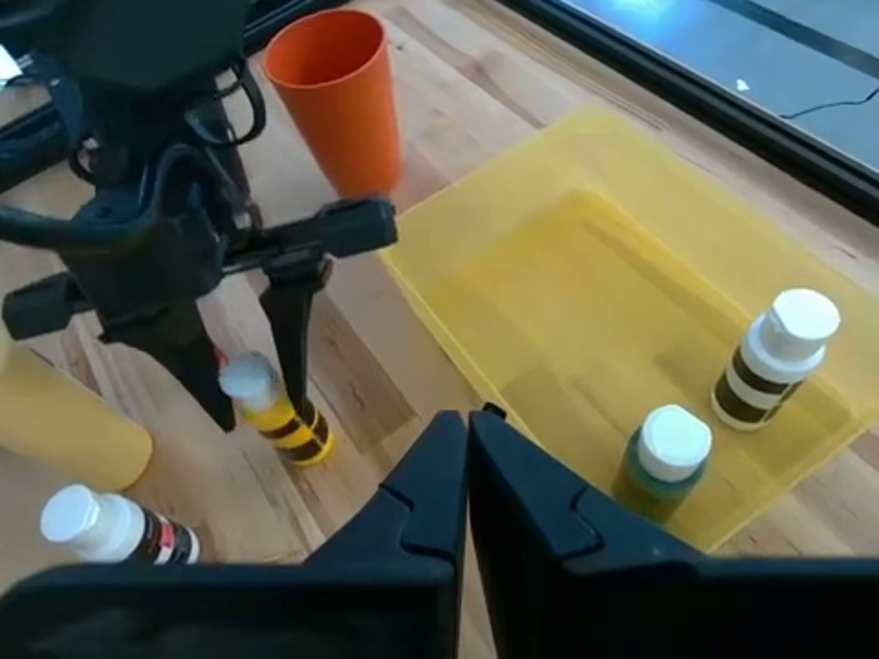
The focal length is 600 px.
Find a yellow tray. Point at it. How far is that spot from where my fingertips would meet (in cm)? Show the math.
Where the fingertips would meet: pixel (475, 432), depth ~ 10.9 cm
Yellow tray: pixel (588, 295), depth ~ 40.3 cm
Forward = object depth - fingertip depth = 40.3 - 10.9 = 29.4 cm
Right of the fingertips ~ 10.6 cm
Down from the fingertips ~ -4.3 cm
Straight-line distance = sqrt(forward**2 + right**2 + down**2) = sqrt(29.4**2 + 10.6**2 + (-4.3)**2) = 31.5 cm
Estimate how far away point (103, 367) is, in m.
0.445
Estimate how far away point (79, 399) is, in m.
0.336
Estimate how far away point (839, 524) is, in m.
0.306
